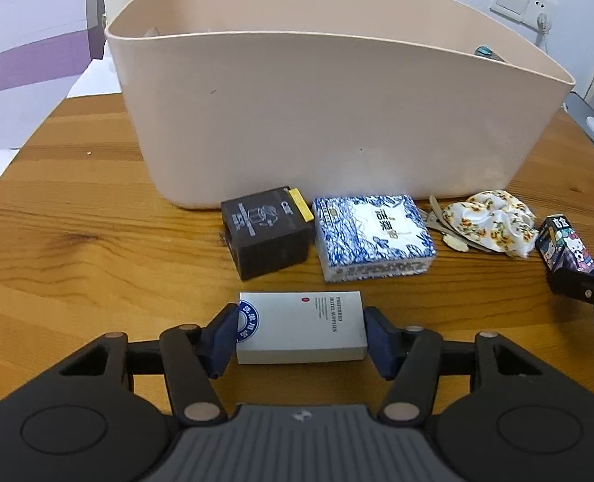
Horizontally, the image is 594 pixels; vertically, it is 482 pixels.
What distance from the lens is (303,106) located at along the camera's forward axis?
5.68 inches

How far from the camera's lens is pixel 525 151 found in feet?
0.640

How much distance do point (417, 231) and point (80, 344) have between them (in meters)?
0.198

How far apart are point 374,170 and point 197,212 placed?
0.113m

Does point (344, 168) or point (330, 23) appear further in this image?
point (330, 23)

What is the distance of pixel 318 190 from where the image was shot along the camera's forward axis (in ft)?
0.638

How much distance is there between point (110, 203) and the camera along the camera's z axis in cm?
21.0

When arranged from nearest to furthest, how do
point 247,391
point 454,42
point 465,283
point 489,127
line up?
point 247,391 → point 489,127 → point 465,283 → point 454,42

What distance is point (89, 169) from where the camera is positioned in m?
0.230

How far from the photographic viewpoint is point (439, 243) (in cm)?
21.1

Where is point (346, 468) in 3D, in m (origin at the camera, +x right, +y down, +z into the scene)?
(0.008, 0.037, 0.046)

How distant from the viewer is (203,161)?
16.7 cm

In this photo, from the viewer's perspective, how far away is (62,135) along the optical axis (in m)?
0.257

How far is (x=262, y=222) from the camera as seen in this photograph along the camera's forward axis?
169 mm

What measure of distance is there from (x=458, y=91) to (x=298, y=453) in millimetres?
166

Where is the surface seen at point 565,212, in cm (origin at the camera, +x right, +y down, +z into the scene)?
(25.5, -2.5, 24.9)

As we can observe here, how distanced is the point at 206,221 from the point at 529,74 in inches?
8.30

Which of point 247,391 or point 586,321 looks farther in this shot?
point 586,321

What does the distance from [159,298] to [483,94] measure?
0.668 feet

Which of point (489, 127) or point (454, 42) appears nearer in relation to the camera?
point (489, 127)

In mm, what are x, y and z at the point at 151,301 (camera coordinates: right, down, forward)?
(-79, 33, 171)

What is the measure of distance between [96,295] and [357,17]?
32.6 cm

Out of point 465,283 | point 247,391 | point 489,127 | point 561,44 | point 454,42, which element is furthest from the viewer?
point 561,44
